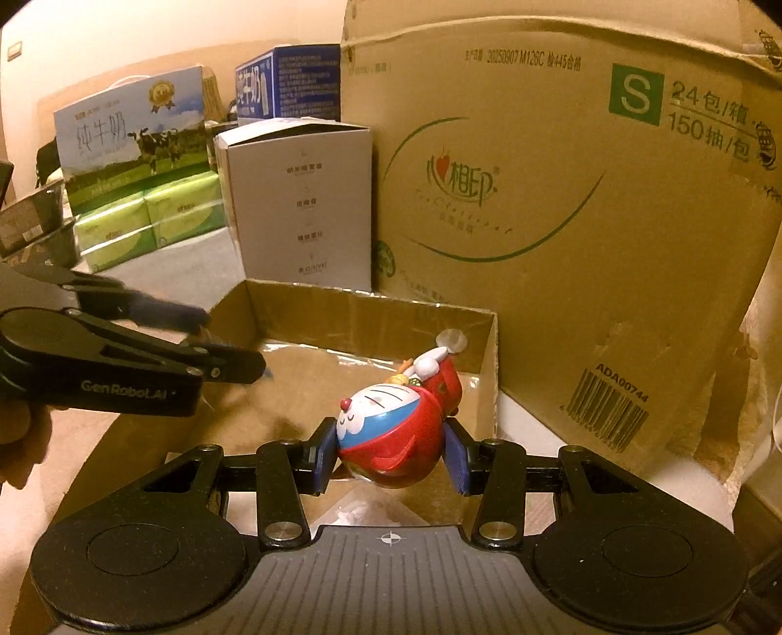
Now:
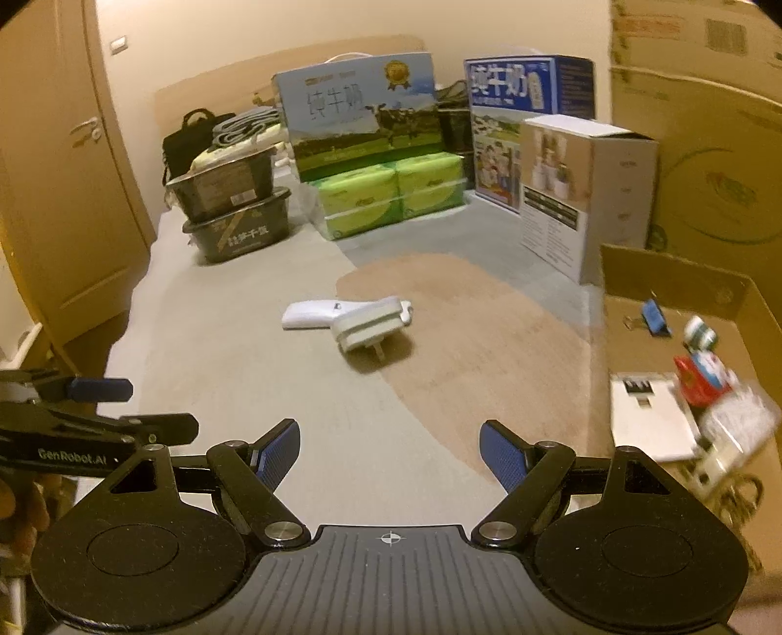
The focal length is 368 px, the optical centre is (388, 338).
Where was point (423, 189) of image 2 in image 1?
[173, 215]
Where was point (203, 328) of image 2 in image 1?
out of view
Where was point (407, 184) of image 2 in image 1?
[157, 212]
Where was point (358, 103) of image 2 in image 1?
[122, 132]
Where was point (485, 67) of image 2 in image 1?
[242, 74]
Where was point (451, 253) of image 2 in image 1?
[161, 289]
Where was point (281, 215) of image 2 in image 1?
[69, 244]
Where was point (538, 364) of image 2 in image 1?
hidden
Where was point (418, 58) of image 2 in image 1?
[186, 74]
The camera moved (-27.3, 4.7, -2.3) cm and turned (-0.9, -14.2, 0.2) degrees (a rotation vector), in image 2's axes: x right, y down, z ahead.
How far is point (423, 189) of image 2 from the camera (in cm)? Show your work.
Same point in image 1: (173, 215)
Lens distortion: too large to triangulate
Estimated depth ~ 58.5 cm
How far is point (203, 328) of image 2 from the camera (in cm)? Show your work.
Same point in image 1: out of view, so can't triangulate
Estimated depth ~ 43.9 cm
